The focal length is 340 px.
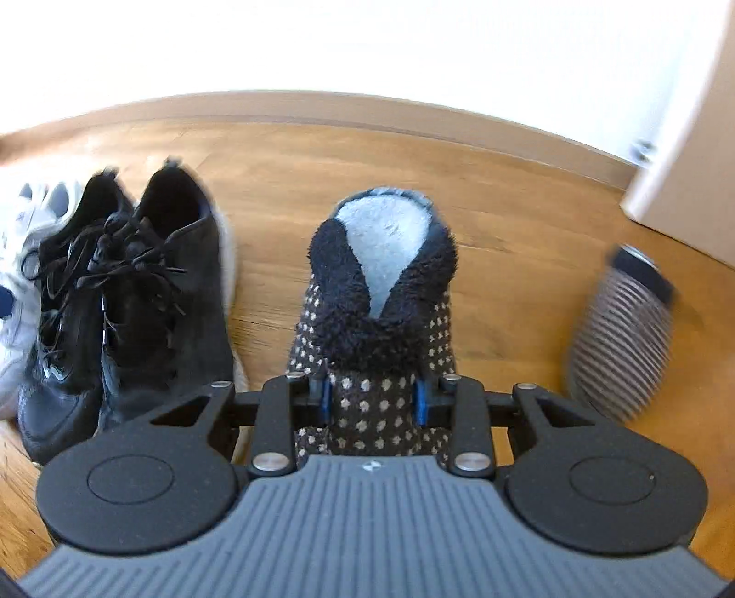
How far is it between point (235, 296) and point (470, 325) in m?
0.177

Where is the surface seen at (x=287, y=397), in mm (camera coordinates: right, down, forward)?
(-23, 26, 89)

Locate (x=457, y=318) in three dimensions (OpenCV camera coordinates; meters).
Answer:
(0.062, 0.012, 0.251)

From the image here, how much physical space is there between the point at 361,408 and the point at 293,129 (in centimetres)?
40.4

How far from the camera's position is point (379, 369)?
0.368 ft

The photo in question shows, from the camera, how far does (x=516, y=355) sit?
0.773 ft

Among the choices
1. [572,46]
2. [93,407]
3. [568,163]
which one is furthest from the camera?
[568,163]

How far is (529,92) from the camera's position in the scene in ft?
1.229

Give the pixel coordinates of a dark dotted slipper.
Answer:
(376, 294)

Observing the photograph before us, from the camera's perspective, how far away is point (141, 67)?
16.26 inches

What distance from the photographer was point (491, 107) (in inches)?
15.99

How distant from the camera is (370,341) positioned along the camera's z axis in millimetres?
109

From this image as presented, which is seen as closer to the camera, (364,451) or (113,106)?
(364,451)

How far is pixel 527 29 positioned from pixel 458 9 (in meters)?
0.093

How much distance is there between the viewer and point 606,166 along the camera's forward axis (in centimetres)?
39.9

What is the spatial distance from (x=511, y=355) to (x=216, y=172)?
34.7 centimetres

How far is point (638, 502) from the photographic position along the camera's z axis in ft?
0.132

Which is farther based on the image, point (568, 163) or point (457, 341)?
point (568, 163)
